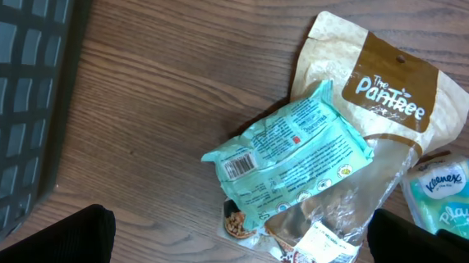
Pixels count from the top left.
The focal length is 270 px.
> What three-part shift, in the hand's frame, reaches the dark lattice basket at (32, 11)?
It's 0.143 m left, 0.064 m up and 0.130 m forward.
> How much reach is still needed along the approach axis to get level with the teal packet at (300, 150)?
0.114 m or so.
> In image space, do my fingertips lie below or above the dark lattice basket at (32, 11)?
The fingertips appear below the dark lattice basket at (32, 11) in the photo.
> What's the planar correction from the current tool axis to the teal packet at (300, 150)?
The sideways and vertical offset from the gripper's axis to the teal packet at (300, 150) is 0.050 m right and 0.039 m down.
